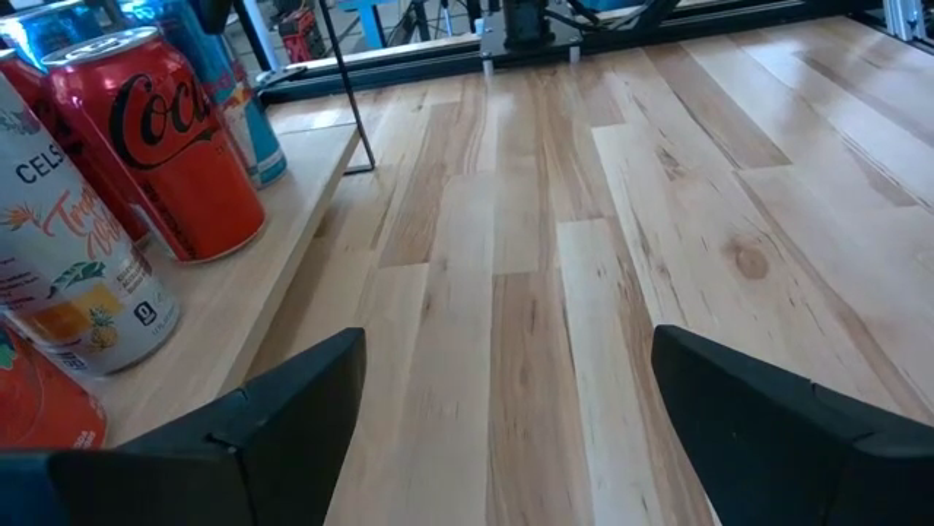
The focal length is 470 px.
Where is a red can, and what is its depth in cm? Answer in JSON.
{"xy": [127, 94], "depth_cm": 22.5}
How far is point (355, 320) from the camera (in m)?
0.30
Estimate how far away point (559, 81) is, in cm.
54.0
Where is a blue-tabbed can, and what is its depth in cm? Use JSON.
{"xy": [40, 29], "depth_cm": 28.8}
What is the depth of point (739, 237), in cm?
29.4
